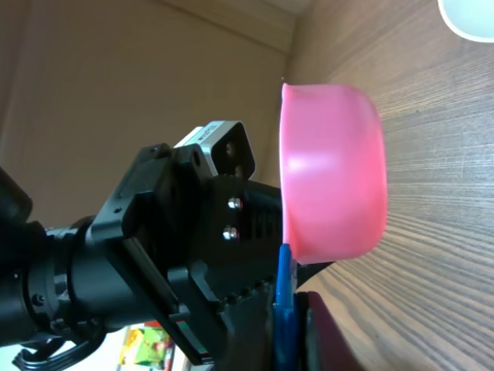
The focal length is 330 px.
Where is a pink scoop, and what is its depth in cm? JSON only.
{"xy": [331, 139], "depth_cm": 11.1}
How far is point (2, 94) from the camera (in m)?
0.714
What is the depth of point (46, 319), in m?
0.153
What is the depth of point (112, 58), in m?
0.775
